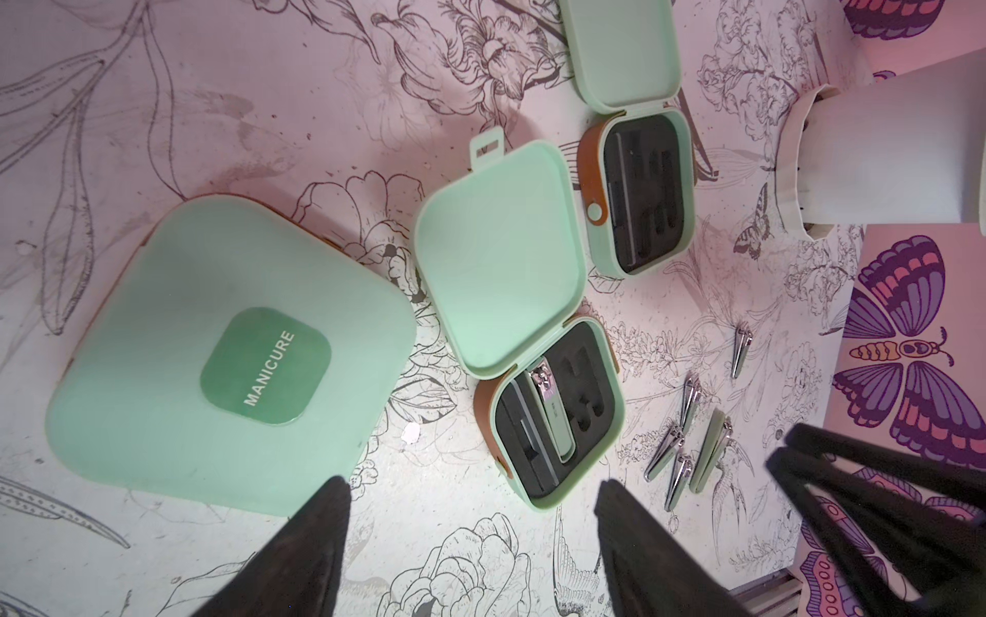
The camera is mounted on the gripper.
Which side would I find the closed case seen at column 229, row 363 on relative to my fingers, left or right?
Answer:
Left.
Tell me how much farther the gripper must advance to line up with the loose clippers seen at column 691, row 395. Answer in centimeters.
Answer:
20.4cm.
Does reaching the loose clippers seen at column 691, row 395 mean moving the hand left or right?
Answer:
Right.
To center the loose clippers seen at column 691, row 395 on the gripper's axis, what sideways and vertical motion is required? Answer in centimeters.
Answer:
Right 21.4cm; down 14.3cm.
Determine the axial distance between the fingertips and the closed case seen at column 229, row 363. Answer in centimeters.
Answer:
4.5cm.
